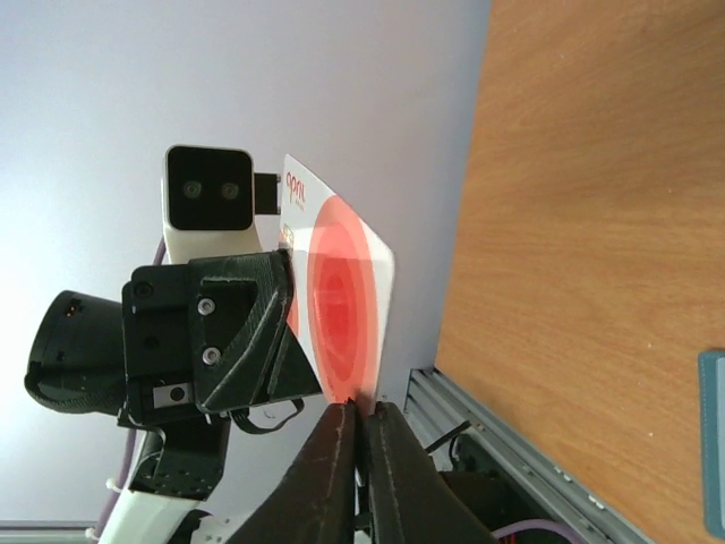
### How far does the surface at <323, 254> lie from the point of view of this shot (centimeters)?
The surface at <323, 254> sits about 11.9 cm away.

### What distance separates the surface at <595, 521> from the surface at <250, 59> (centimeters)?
approx 68.7 cm

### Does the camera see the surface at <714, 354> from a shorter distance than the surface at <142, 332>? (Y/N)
N

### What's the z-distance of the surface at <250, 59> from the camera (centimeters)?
About 65.5 cm from the camera.

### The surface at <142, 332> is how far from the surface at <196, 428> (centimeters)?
roughly 12.5 cm

